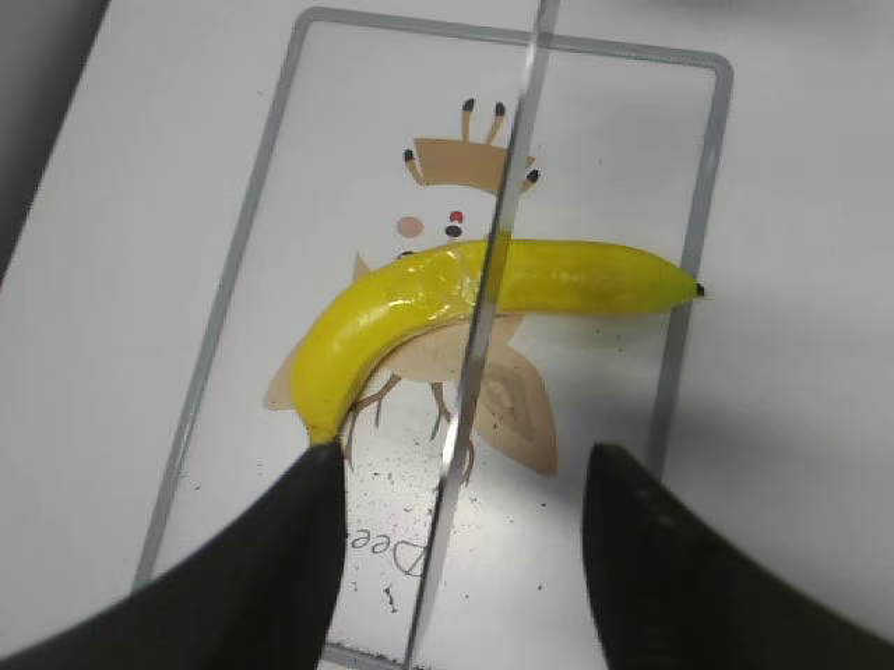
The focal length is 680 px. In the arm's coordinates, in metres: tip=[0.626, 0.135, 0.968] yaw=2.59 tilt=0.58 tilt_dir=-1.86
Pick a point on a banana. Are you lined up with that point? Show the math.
Banana: at (423, 292)
Spot straight below the gripper: (530, 471)
Gap right in the image ≈ -0.041 m
Gap up in the image ≈ 0.074 m
Image right, in the arm's axes = (cos(yaw), sin(yaw)) = (cos(2.59), sin(2.59)) = (-0.852, 0.524)
Image up, in the arm's axes = (-sin(yaw), cos(yaw)) = (-0.524, -0.852)
Move = gap right × image right + gap up × image up = -0.041 × (-0.852, 0.524) + 0.074 × (-0.524, -0.852) = (-0.004, -0.085) m
Goal = tip + move = (0.626, 0.135) + (-0.004, -0.085) = (0.622, 0.050) m
Length of the move = √((-0.004)² + (-0.085)²) = 0.085 m
Lined up (within 0.02 m)? 0.085 ≥ 0.02, so no
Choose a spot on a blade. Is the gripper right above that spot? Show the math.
Blade: at (454, 454)
Spot straight below the gripper: (530, 471)
Gap right in the image ≈ -0.034 m
Gap up in the image ≈ 0.007 m
Image right, in the arm's axes = (cos(yaw), sin(yaw)) = (cos(2.59), sin(2.59)) = (-0.852, 0.524)
Image up, in the arm's axes = (-sin(yaw), cos(yaw)) = (-0.524, -0.852)
Move = gap right × image right + gap up × image up = -0.034 × (-0.852, 0.524) + 0.007 × (-0.524, -0.852) = (0.025, -0.024) m
Goal = tip + move = (0.626, 0.135) + (0.025, -0.024) = (0.651, 0.111) m
Length of the move = √(0.025² + (-0.024)²) = 0.035 m
Lined up (within 0.02 m)? 0.035 ≥ 0.02, so no
